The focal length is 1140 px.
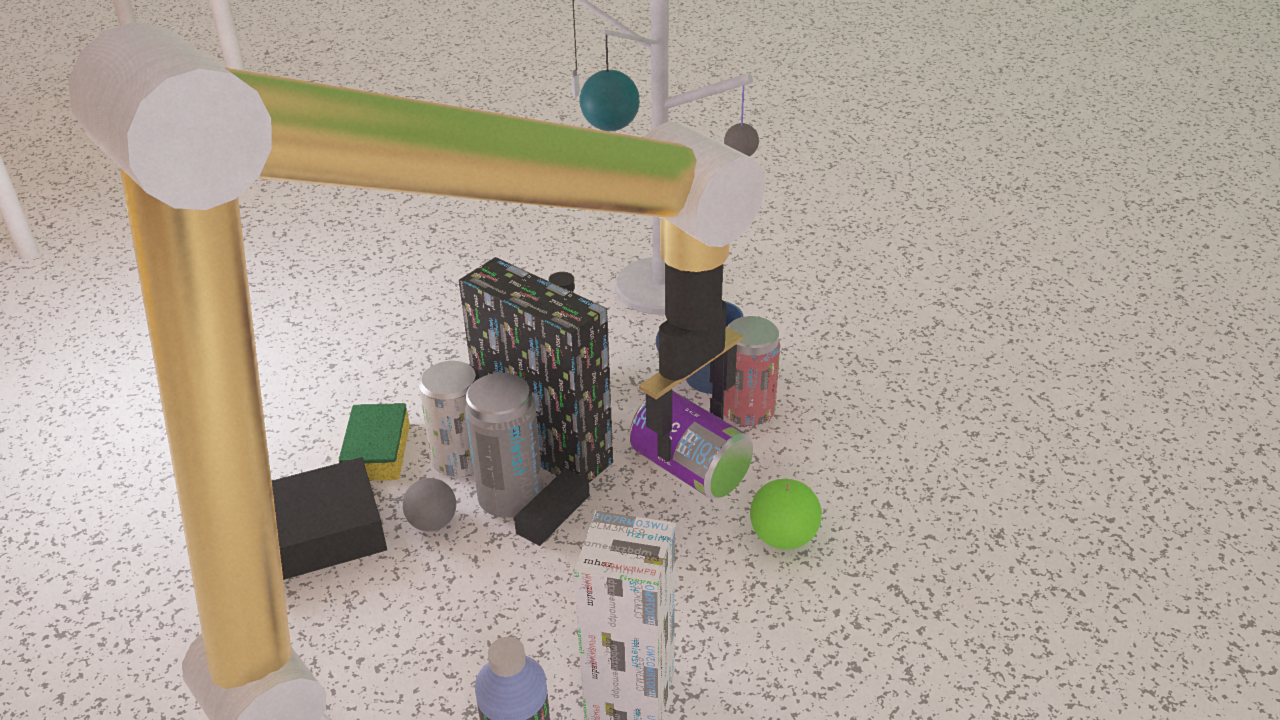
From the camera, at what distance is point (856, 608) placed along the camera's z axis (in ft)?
3.729

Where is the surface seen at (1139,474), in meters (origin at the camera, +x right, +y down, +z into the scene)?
(0.559, 0.128, 1.280)

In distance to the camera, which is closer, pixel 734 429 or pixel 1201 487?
pixel 734 429

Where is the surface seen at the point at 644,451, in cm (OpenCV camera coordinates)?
(0.5, 9.3, 116.9)

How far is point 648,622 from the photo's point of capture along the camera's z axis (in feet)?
3.052

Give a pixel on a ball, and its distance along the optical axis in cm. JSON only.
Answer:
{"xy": [609, 100], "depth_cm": 123.0}

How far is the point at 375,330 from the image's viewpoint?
59.58 inches

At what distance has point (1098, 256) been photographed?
5.346 feet

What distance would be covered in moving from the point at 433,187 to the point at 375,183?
0.145 ft

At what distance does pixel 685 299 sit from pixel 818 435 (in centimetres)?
38.2

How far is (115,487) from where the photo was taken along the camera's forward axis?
1.286 m

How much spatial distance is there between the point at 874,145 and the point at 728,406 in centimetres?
75.0

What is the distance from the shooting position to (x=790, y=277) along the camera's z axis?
1598 millimetres

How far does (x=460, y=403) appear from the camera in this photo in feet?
4.015

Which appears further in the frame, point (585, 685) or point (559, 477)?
point (559, 477)

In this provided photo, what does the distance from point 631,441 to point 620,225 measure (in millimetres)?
608

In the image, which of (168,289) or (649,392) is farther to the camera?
(649,392)

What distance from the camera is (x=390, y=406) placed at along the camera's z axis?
1338 mm
